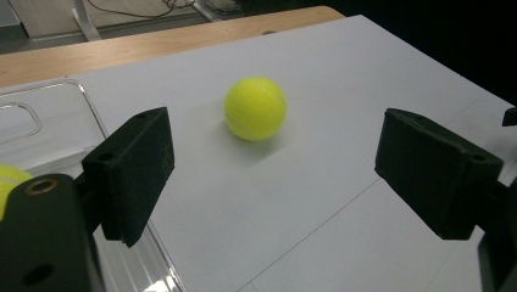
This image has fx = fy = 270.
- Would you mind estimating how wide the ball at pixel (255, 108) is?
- 6 centimetres.
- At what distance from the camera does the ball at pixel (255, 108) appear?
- 25 centimetres.
